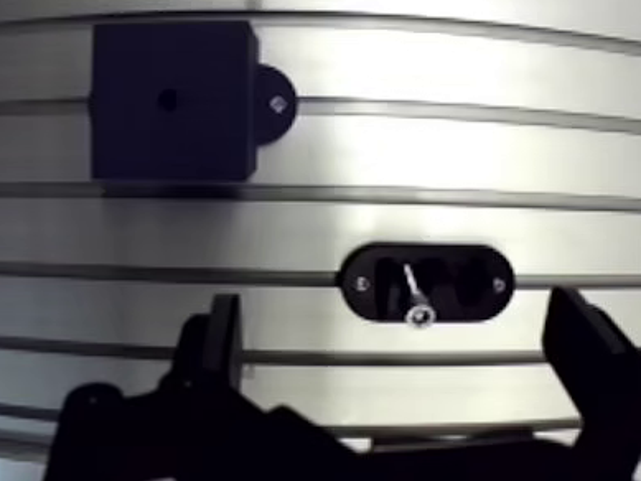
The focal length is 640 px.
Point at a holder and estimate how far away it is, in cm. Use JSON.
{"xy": [475, 282], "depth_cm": 34.3}
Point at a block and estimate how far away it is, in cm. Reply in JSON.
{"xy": [170, 99], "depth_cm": 28.5}
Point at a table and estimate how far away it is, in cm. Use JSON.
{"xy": [498, 37], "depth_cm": 34.4}
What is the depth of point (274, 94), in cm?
34.1
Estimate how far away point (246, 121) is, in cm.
28.4
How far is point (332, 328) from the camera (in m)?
0.37
